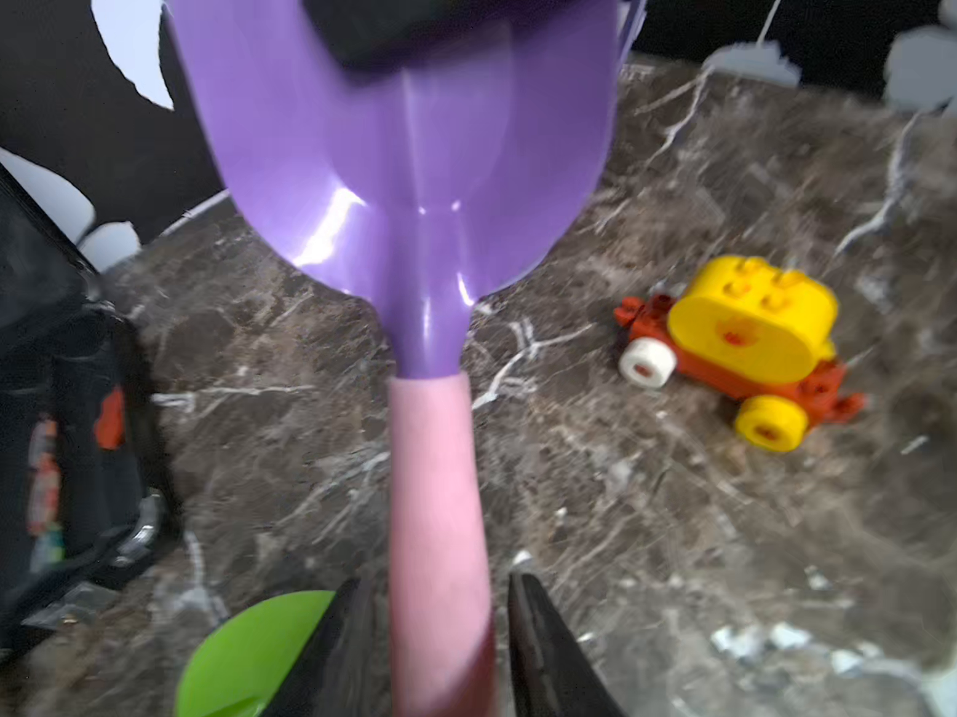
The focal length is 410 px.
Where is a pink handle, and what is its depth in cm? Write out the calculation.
Pixel: (437, 511)
Endpoints: (390, 559), (486, 554)
Size in the image = √((486 - 390)² + (559 - 554)²) = 96 px
Actual size ≈ 1.8 cm
Depth = focal length · actual size / size in the image = 410 · 1.8 / 96 = 7.7 cm
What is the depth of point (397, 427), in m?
0.082
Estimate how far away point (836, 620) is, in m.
0.176
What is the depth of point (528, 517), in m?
0.219
